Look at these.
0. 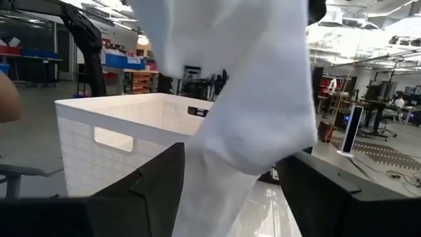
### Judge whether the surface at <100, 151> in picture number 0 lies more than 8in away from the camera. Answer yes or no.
Yes

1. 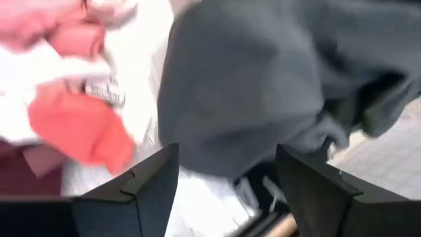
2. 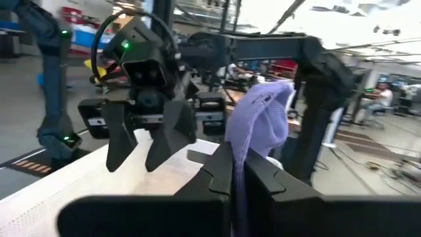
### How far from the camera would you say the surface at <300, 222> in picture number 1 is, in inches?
3.3in

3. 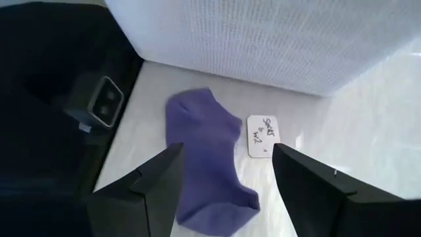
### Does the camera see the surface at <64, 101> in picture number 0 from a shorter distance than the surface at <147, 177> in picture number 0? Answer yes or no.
No

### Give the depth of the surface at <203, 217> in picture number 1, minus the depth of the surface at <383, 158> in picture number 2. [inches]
-119.0in

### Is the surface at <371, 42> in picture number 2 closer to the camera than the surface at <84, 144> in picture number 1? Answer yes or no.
No

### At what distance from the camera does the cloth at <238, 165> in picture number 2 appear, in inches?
3.4in

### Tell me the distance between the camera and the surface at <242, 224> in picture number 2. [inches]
3.2in

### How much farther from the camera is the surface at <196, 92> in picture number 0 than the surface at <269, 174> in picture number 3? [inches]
86.6in

